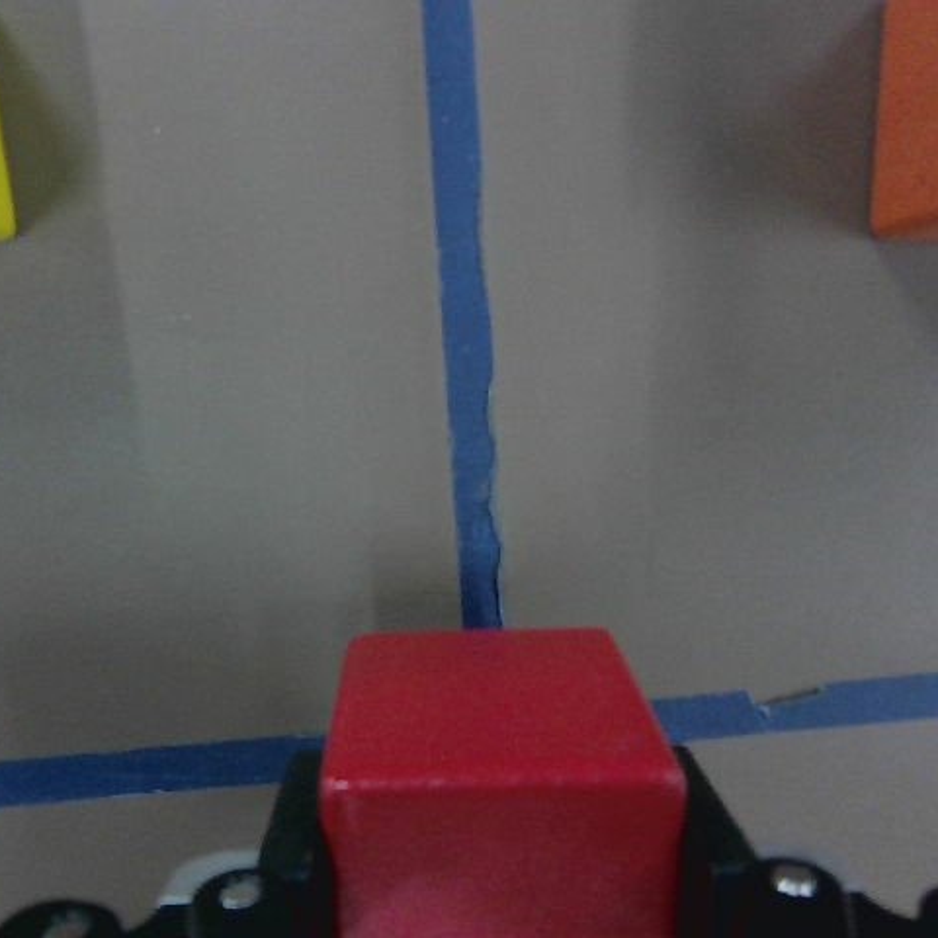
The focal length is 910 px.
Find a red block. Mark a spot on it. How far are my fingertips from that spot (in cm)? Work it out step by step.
Where the fingertips would meet: pixel (485, 797), depth ≈ 16.0 cm
Red block: pixel (503, 790), depth ≈ 12.0 cm
Forward = object depth − fingertip depth = 12.0 − 16.0 = -4.0 cm
Right of the fingertips ≈ -0.1 cm
Down from the fingertips ≈ -1.5 cm
Distance = √(forward² + right² + down²) = √((-4.0)² + (-0.1)² + (-1.5)²) = 4.3 cm
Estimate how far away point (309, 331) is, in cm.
18.0
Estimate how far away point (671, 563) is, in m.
0.187
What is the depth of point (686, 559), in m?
0.187
